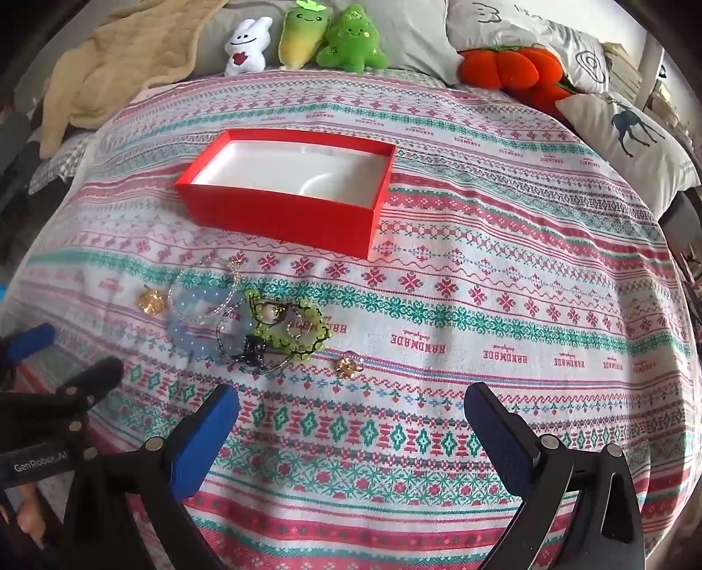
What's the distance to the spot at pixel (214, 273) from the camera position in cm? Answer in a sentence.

The picture puts the spot at pixel (214, 273) at a depth of 20.6 centimetres.

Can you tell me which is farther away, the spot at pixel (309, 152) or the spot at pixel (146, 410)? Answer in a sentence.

Depth comparison of the spot at pixel (309, 152) and the spot at pixel (146, 410): the farther is the spot at pixel (309, 152).

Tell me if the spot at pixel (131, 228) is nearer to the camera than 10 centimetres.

no

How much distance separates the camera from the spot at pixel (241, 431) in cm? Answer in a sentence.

Relative to the camera, the spot at pixel (241, 431) sits at a depth of 15.1 centimetres.

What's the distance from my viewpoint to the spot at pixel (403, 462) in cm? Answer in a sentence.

The spot at pixel (403, 462) appears at a camera distance of 14.1 centimetres.

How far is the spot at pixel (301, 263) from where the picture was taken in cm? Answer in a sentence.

The z-distance from the camera to the spot at pixel (301, 263) is 21.2 centimetres.

